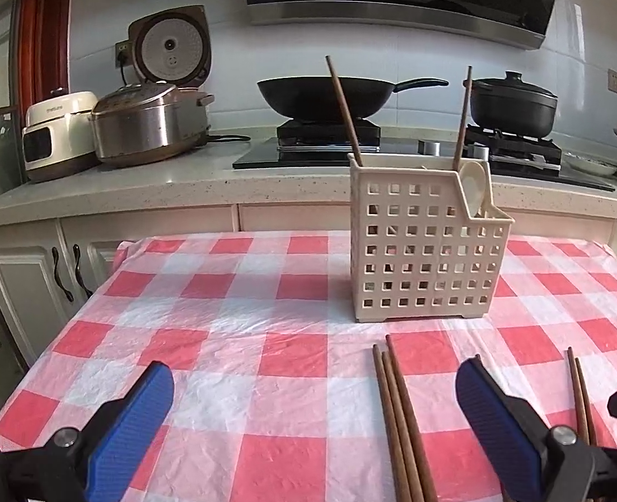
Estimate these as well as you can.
The distance between the camera and the spot at pixel (201, 101) comes out to 32.2 inches.
For the spot at pixel (153, 455) versus the spot at pixel (411, 348), closer to the camera is the spot at pixel (153, 455).
The distance from the camera to the spot at pixel (286, 375) is 10.5 inches.
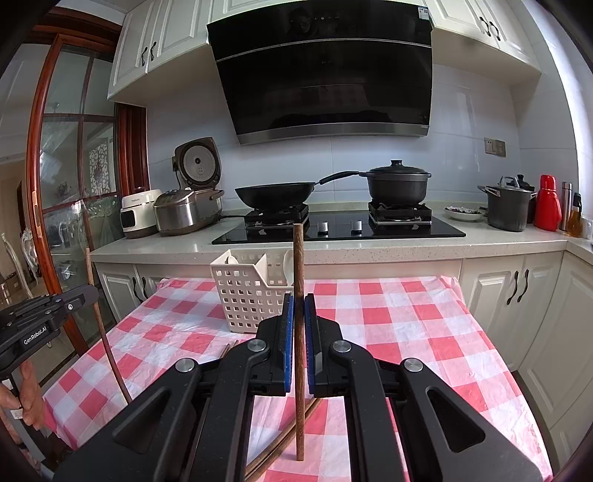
The distance between the camera and the spot at pixel (144, 151) comes out to 46.8 inches.
For the spot at pixel (309, 123) versus the spot at pixel (273, 235), closer to the camera is the spot at pixel (273, 235).
The distance from the camera to the spot at pixel (394, 222) is 29.2 inches.
